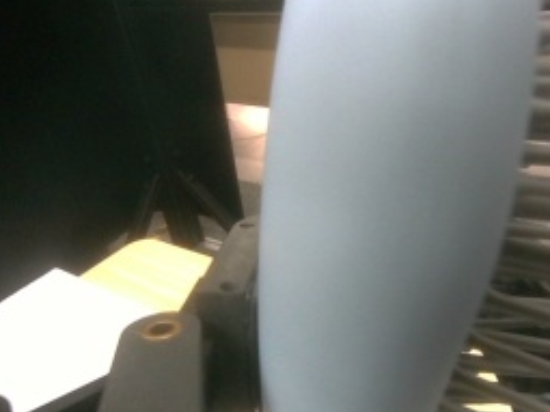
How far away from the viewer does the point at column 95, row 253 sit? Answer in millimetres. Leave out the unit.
1457
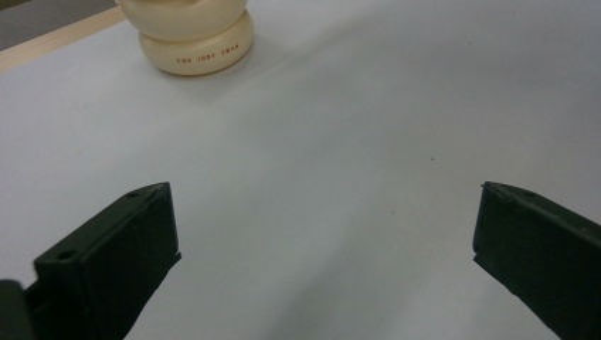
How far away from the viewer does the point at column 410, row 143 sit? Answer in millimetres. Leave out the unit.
222
